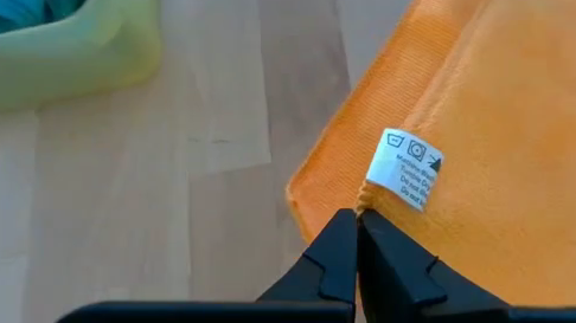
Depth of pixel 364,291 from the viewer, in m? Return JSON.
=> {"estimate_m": 0.09}
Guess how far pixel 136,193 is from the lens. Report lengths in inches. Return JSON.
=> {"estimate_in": 9}
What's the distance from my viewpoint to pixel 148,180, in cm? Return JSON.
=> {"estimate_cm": 22}
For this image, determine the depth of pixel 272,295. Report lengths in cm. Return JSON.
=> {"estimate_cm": 6}
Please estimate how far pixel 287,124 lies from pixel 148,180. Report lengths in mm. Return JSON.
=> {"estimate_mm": 82}
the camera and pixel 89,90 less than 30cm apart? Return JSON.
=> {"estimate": true}
